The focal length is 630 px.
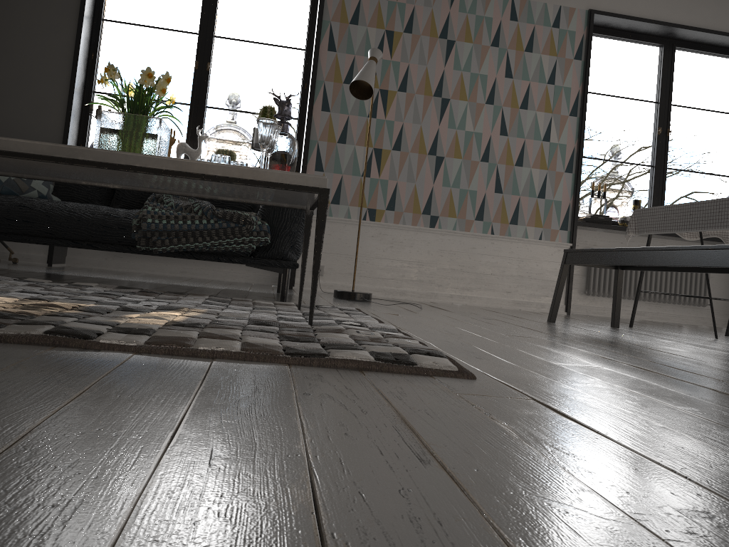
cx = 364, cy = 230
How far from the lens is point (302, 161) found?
16.3 feet

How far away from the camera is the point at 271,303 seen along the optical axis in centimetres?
290

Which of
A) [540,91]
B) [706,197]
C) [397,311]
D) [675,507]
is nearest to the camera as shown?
[675,507]

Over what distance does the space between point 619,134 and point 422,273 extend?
1489 inches

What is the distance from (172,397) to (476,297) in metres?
4.39

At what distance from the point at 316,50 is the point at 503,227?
2099 mm

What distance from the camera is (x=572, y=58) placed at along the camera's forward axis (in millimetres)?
5403

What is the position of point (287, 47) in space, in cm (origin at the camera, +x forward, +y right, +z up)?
(525, -64, 153)

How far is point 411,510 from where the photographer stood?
593 millimetres

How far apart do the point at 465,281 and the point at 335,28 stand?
231cm

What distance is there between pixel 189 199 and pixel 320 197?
67.0 inches

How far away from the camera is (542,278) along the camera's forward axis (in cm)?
527

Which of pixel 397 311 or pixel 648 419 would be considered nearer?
pixel 648 419

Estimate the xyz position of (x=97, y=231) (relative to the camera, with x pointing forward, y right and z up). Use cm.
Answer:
(311, -132, -1)

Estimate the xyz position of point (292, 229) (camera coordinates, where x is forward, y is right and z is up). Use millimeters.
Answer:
(3330, -382, 4)

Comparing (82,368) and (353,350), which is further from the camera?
(353,350)

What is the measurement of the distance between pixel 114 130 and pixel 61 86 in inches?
118

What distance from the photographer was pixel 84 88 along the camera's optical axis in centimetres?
496

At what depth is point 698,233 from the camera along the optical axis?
4253 millimetres

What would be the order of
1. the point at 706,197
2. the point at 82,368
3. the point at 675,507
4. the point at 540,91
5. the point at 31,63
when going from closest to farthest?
the point at 675,507
the point at 82,368
the point at 31,63
the point at 540,91
the point at 706,197

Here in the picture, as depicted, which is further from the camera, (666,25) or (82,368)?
(666,25)

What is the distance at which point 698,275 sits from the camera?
569 centimetres

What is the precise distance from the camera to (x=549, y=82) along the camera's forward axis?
17.6 ft
